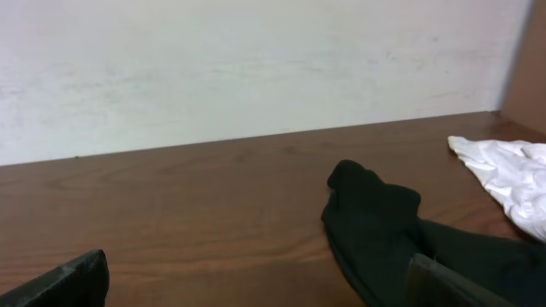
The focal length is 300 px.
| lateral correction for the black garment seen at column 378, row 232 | right |
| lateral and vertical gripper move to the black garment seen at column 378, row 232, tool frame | right 12.3cm and down 11.8cm |
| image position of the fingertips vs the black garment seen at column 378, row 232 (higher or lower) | lower |
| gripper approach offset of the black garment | 18.2cm |
